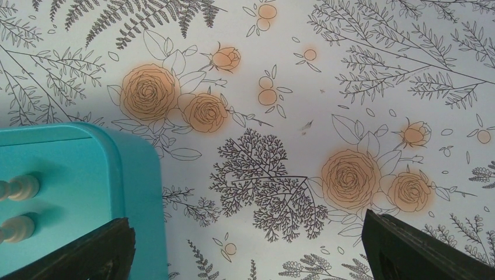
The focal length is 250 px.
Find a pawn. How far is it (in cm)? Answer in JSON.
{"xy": [19, 189], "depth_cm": 14.8}
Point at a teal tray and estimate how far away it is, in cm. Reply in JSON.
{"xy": [93, 164], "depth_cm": 16.2}
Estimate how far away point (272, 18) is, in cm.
17.5
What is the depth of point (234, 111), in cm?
16.9
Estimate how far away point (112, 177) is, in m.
0.11
